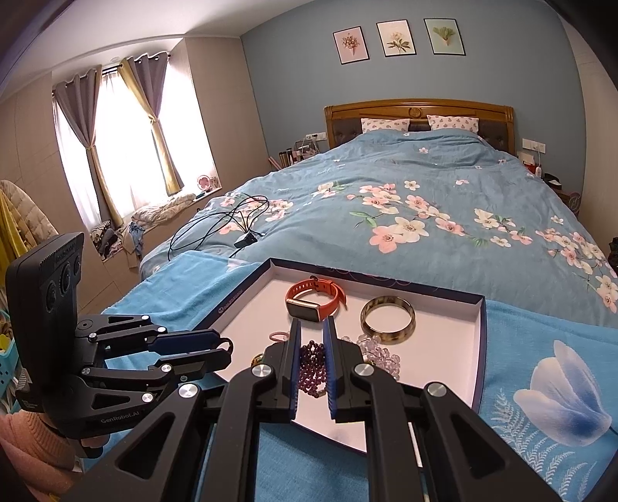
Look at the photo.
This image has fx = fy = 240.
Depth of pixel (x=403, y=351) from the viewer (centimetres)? 21.4 centimetres
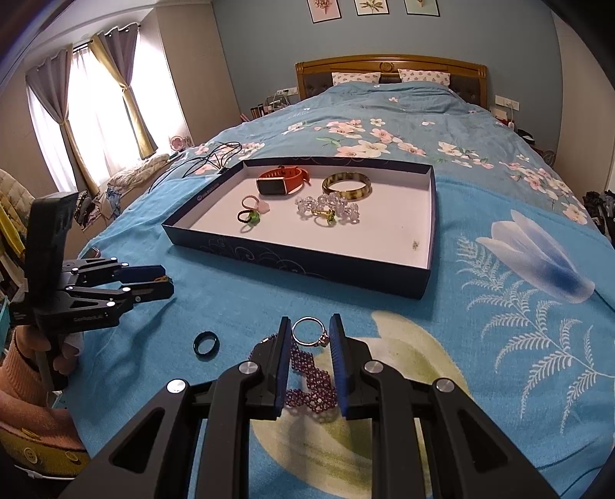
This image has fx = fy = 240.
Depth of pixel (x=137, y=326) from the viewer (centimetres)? 18.4 centimetres
